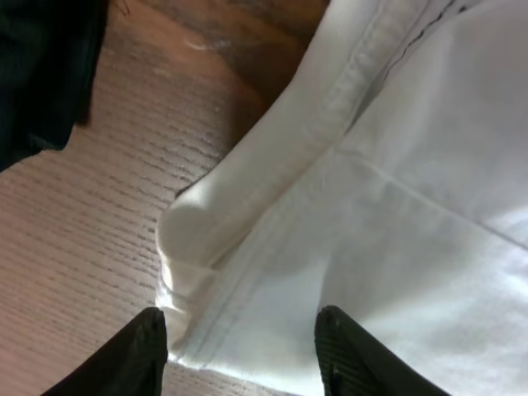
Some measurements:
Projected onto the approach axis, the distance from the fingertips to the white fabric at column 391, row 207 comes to 2.0 centimetres.
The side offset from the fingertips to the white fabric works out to 4.3 centimetres to the right.
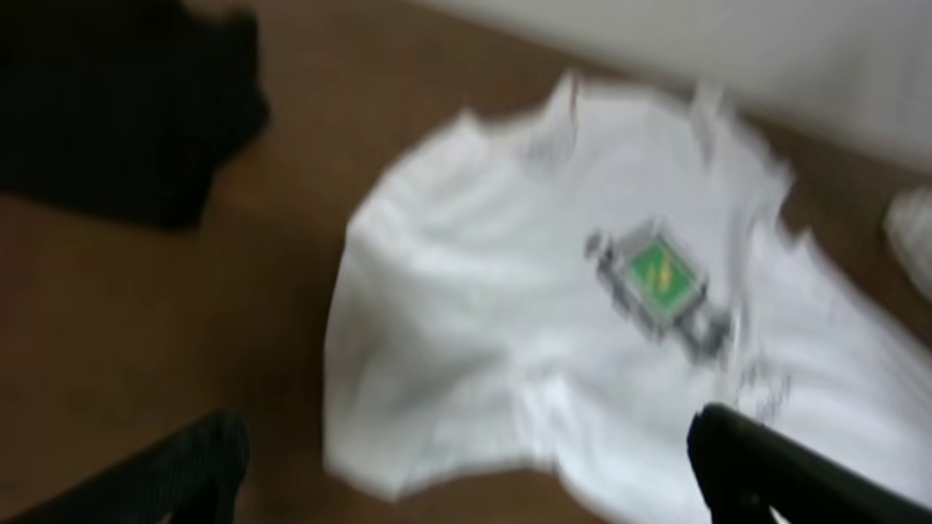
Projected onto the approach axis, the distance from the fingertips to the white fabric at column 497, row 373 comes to 18.7 centimetres.
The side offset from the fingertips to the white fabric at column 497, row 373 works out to 1.9 centimetres to the right.
